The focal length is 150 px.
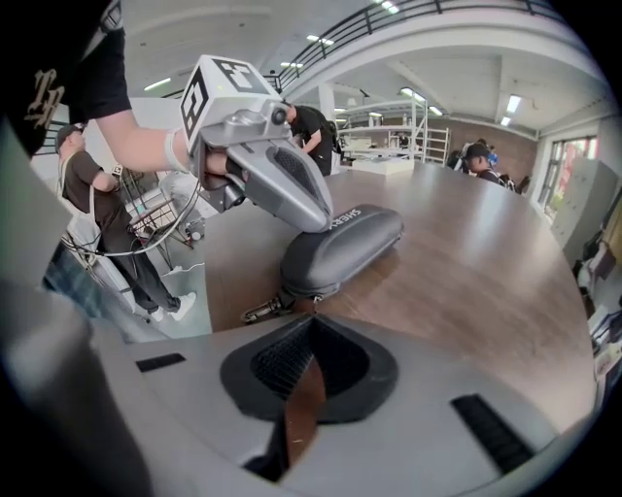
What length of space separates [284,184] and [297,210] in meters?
0.024

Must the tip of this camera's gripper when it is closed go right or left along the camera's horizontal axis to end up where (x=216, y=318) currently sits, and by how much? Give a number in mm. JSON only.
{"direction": "left", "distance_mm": 99}

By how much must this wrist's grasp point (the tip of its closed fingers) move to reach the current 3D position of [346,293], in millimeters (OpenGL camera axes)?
(41, 2, -36)

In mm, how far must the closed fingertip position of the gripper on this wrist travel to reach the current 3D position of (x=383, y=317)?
72

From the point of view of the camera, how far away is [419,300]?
0.121 m

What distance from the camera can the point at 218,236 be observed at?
0.915 ft

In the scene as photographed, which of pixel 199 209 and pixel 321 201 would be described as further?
pixel 199 209

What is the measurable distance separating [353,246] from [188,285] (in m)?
1.780

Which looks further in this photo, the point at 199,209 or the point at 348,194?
the point at 199,209

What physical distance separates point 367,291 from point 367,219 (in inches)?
2.94

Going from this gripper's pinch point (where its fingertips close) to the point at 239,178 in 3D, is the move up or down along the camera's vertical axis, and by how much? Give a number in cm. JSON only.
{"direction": "up", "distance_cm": 11.2}

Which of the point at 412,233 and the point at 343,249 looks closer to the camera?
the point at 343,249

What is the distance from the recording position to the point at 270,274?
0.179m

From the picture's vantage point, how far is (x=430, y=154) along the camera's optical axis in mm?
4812

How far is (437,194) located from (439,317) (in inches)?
14.55

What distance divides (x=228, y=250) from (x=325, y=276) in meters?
0.193

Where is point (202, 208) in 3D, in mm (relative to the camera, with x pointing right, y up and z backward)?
(-1612, 519, -1827)

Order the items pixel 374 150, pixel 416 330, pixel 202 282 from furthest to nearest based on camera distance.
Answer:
1. pixel 374 150
2. pixel 202 282
3. pixel 416 330

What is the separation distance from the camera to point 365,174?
51.7 centimetres

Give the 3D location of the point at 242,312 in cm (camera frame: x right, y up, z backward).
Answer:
(-7.5, -7.3, -13.9)

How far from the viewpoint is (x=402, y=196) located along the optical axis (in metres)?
0.319

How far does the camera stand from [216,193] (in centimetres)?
14.5

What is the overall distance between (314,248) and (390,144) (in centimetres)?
349.1

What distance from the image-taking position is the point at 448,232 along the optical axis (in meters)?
0.193

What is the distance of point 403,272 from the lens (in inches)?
5.89

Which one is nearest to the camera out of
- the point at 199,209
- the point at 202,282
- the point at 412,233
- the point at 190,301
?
the point at 412,233

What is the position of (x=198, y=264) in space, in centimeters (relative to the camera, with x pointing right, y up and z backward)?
(-135.6, -25.0, -148.3)
